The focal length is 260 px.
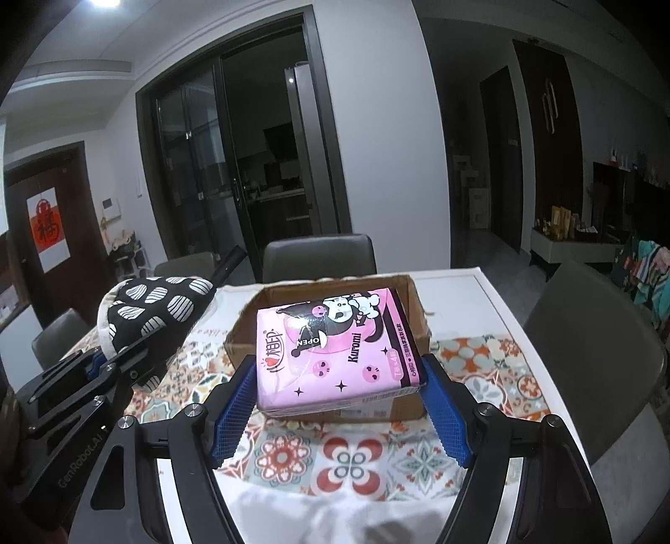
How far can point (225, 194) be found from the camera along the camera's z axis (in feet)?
5.325

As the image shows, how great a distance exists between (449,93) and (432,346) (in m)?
3.869

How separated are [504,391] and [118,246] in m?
2.573

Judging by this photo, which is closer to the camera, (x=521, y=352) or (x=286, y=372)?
(x=286, y=372)

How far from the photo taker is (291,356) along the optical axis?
103 mm

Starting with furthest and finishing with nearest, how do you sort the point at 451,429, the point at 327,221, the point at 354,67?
the point at 327,221
the point at 354,67
the point at 451,429

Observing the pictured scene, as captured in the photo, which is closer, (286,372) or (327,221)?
(286,372)

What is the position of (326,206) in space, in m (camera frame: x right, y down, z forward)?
(-0.080, -0.523, 1.586)

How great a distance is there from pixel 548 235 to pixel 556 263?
9.90 inches

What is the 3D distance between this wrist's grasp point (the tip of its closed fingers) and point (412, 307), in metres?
0.235

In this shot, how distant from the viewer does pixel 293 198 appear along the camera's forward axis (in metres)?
3.333

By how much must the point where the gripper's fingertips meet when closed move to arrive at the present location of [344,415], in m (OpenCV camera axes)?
(0.006, 0.130, 0.181)

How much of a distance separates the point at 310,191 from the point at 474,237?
2.329m

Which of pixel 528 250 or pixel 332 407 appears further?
pixel 528 250

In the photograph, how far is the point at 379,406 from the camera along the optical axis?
0.292m

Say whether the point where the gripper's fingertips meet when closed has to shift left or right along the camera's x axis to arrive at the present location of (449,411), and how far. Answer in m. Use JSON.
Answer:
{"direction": "right", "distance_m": 0.036}

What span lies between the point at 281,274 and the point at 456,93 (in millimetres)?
3688

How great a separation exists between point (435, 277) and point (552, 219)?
79.13 inches

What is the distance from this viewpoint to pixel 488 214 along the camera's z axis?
3.001 meters

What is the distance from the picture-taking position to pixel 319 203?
1.629 metres

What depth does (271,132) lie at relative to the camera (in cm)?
307.0

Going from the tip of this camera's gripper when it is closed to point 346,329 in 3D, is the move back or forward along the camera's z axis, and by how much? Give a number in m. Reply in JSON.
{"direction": "back", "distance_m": 0.022}

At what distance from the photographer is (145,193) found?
156.2cm

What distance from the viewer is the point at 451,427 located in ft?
0.233

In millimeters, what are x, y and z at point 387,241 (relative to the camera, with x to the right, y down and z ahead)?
(290, -276, 1496)

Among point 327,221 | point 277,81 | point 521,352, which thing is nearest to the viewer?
point 521,352

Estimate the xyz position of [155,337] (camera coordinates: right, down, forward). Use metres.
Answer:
(-0.100, 0.027, 0.113)
